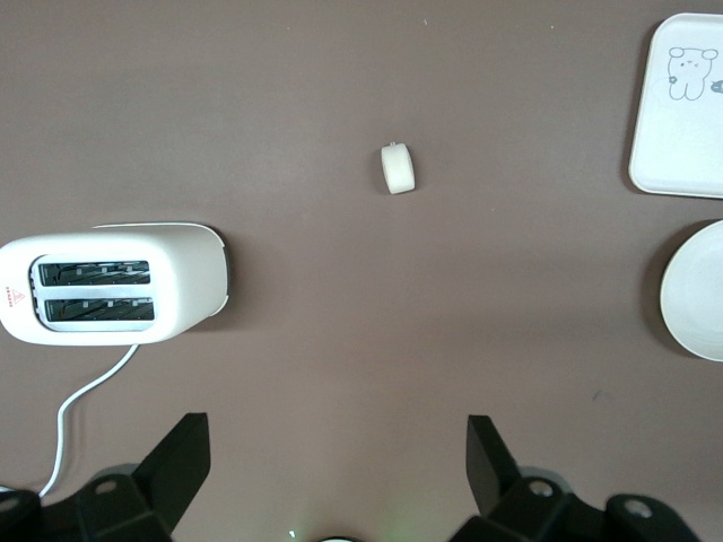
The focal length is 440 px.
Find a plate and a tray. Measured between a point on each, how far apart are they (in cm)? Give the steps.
Plate: pixel (694, 295), depth ≈ 60.5 cm
Tray: pixel (685, 106), depth ≈ 56.7 cm
Difference in the image plane ≈ 25.2 cm
Depth difference = 60.5 - 56.7 = 3.8 cm
Total distance = sqrt(difference in the image plane^2 + depth difference^2) = sqrt(25.2^2 + 3.8^2) = 25.5 cm
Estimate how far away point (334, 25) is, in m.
0.573
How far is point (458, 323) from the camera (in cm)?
63.0
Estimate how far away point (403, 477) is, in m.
0.672
